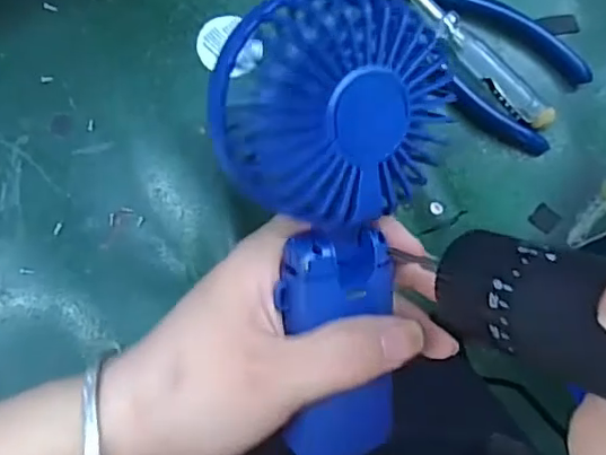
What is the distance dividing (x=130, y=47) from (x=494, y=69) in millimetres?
189

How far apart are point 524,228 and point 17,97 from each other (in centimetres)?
26.7

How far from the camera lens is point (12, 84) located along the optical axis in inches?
12.15

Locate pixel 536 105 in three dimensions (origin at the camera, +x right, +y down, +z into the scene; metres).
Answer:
(0.116, -0.063, 0.328)

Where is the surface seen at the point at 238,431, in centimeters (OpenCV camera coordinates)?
(-2.5, 7.2, 23.8)

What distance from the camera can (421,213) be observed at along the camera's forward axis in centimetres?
32.3

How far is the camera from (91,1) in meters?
0.320

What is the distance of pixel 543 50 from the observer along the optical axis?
0.337 meters

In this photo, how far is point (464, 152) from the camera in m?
0.333

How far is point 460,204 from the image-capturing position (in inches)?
12.75

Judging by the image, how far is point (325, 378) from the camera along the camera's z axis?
0.242 m

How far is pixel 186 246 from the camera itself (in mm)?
305

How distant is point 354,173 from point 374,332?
0.061 metres

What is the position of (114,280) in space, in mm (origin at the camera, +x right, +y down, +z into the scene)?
(-92, 25, 304)

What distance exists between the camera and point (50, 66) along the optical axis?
312 mm
